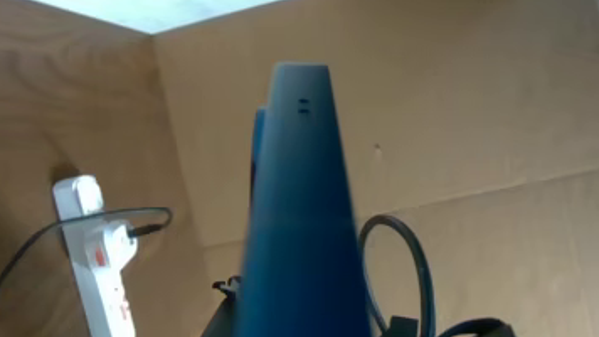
- What's the distance to the spot at pixel [229, 262] from the camera position? Tell me briefly.
- Looks like 1025 mm.
- Which is closer to where the photo was taken from, the spot at pixel [276, 27] or the spot at pixel [19, 36]? Tell me briefly.
- The spot at pixel [19, 36] is closer.
- How much distance separates the camera from the spot at pixel [199, 223]? Tell me briefly.
- Approximately 1016 mm.
- Please report the distance between the lens and the spot at pixel [231, 219]. Tell me briefly.
- Looks like 1007 mm.
- Tell me the distance between the camera and the spot at pixel [510, 199]. Tell me briefly.
- It's 935 mm away.
- I want to know how far the spot at pixel [182, 172] is from the camera. Tell me briefly.
- Its depth is about 1006 mm.
